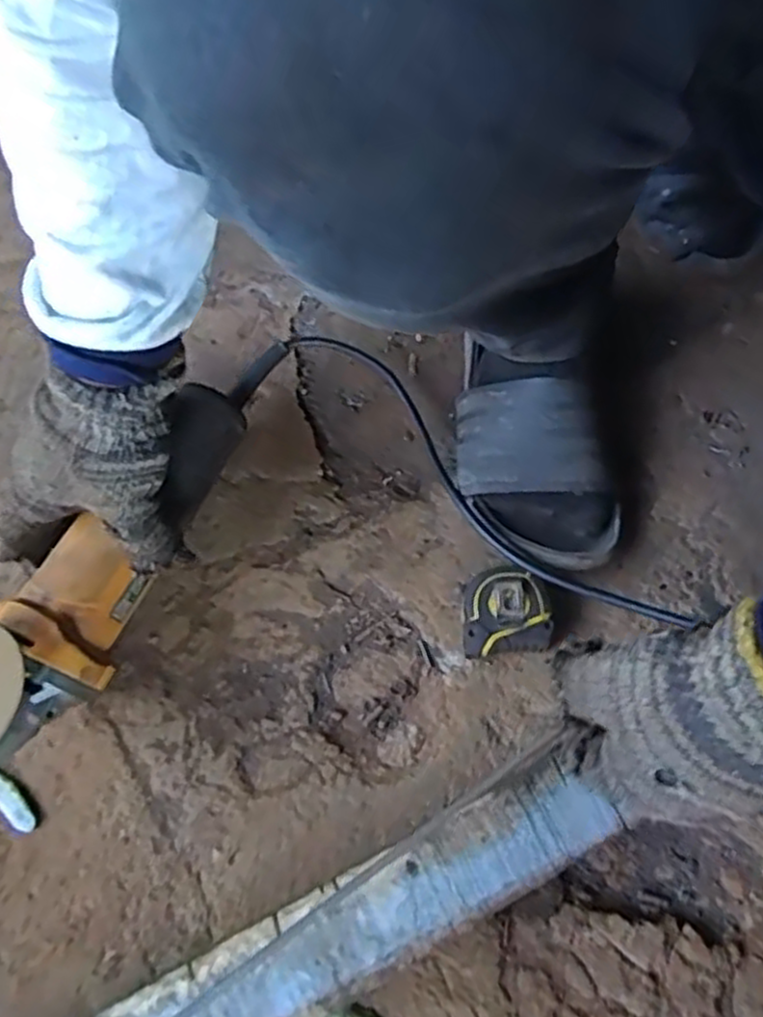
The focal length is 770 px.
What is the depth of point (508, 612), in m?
0.499
